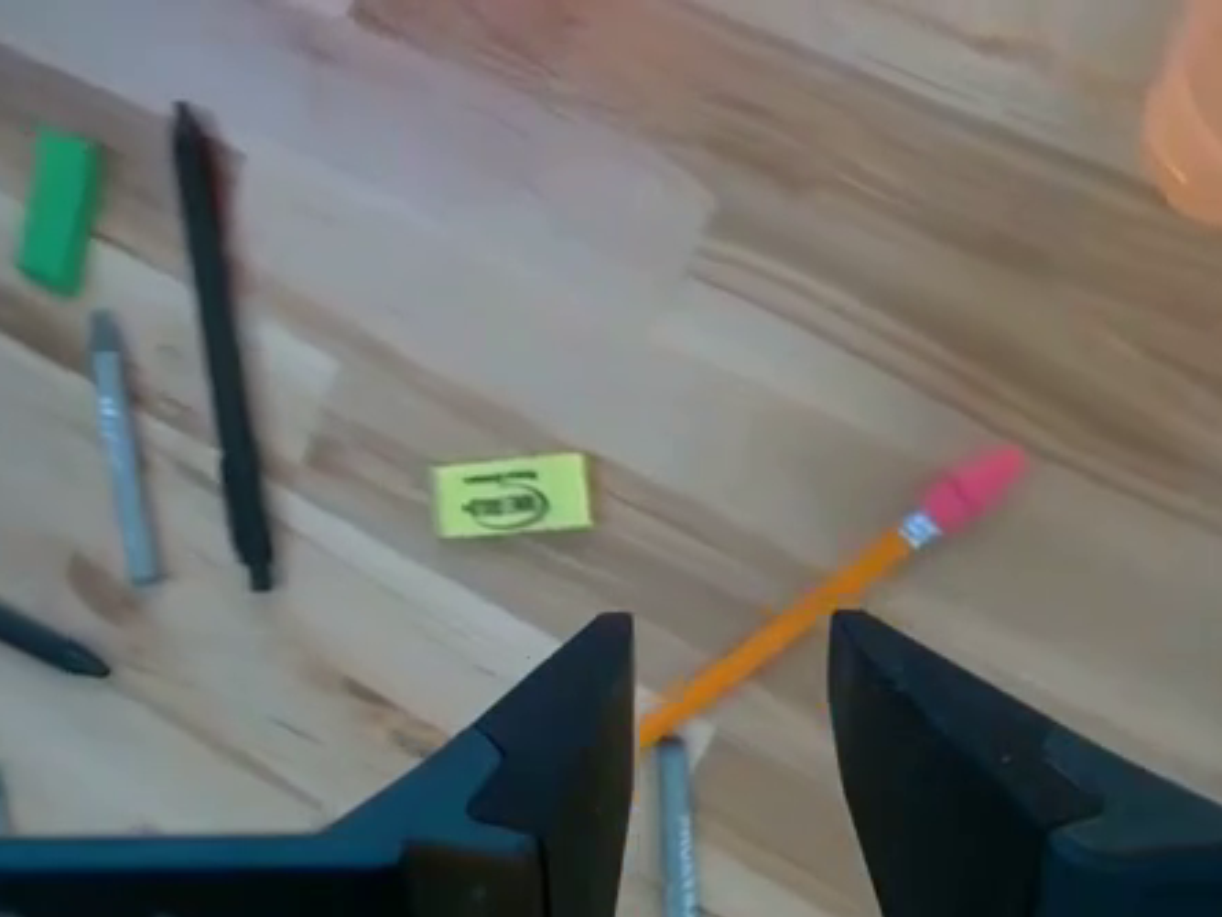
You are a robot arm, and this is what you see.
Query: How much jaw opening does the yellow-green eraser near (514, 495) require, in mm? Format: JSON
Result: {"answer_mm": 20}
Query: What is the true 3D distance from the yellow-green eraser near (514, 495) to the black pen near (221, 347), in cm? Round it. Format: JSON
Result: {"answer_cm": 10}
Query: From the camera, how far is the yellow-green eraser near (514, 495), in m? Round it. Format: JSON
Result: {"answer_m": 0.24}
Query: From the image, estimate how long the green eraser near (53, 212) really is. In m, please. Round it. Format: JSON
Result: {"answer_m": 0.05}
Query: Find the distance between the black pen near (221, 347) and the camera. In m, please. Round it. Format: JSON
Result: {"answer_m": 0.27}
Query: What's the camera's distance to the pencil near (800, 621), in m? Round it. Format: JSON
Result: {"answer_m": 0.23}
